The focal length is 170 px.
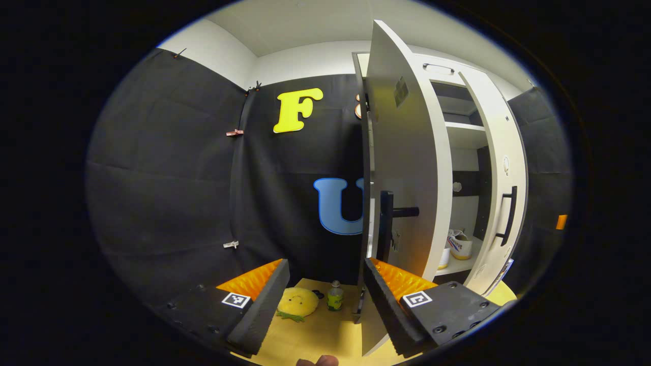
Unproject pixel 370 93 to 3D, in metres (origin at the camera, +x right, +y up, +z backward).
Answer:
(0.116, 0.267, -0.343)

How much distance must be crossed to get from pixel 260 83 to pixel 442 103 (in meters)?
1.11

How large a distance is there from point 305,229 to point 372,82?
769 millimetres

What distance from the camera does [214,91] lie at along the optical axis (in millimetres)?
596

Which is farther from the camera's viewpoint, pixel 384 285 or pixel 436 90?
pixel 436 90

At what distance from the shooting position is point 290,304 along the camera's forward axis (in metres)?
0.45

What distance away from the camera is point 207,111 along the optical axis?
0.60m

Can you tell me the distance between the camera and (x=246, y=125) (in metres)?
0.85

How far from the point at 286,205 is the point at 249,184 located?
0.814 ft

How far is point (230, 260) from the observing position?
71.5cm

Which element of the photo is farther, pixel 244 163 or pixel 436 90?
pixel 244 163

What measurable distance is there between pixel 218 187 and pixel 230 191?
3.35 inches

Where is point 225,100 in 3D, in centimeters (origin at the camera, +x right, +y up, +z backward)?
(-57.6, 55.8, -69.0)

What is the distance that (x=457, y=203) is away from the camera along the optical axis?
20.65 inches

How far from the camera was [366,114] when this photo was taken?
1.165 ft

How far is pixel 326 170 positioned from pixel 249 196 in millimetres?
452

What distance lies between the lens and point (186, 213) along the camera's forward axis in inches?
20.27

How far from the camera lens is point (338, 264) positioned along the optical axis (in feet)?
2.54

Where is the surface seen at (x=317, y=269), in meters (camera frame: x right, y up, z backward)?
(-0.038, -0.534, -0.793)

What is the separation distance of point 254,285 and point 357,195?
712mm

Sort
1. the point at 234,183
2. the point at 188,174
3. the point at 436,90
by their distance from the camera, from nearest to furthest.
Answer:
the point at 436,90 < the point at 188,174 < the point at 234,183

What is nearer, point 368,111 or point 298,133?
point 368,111

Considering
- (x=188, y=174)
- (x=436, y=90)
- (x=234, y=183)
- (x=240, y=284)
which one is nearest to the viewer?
(x=240, y=284)
